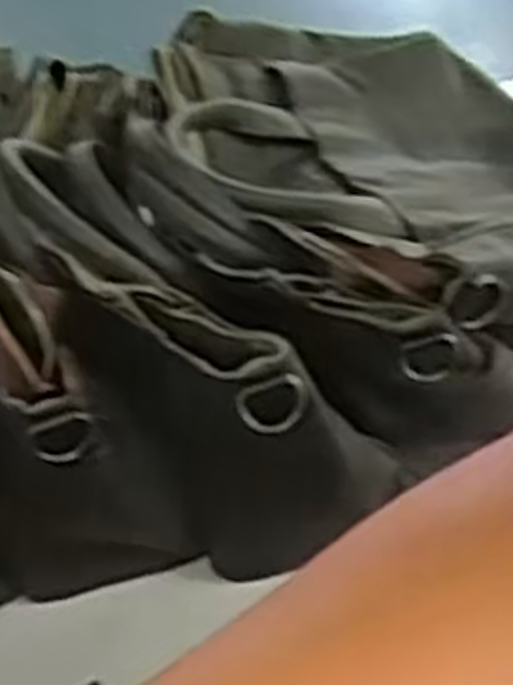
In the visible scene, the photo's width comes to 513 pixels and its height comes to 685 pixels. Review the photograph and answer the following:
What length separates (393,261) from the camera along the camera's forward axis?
575 millimetres

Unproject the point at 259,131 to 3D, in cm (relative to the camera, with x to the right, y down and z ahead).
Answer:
(0.1, -11.8, 70.4)

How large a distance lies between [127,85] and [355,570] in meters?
0.478

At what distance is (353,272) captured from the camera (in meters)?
0.574

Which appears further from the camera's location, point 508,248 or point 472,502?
point 508,248

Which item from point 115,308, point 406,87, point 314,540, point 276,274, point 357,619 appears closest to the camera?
point 357,619

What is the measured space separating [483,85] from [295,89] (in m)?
0.116

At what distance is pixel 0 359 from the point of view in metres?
0.512

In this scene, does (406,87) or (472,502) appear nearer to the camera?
(472,502)

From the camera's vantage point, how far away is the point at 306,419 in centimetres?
53.2

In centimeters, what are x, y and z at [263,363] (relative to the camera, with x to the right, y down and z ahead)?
(0.3, 0.9, 50.8)

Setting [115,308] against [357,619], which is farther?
[115,308]

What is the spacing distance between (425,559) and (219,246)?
0.347 meters

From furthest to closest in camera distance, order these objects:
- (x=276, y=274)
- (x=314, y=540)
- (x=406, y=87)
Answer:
(x=406, y=87), (x=314, y=540), (x=276, y=274)

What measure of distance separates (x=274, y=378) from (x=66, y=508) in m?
0.148

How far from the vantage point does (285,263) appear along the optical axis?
584mm

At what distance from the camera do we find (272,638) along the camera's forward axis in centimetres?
27.1

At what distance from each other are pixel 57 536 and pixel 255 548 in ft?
0.336

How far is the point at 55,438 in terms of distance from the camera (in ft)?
1.674

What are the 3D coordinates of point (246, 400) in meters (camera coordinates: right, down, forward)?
(-0.004, 0.024, 0.507)

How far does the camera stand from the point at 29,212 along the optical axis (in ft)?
1.797

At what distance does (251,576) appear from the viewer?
2.101ft

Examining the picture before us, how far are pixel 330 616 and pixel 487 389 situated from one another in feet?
1.151
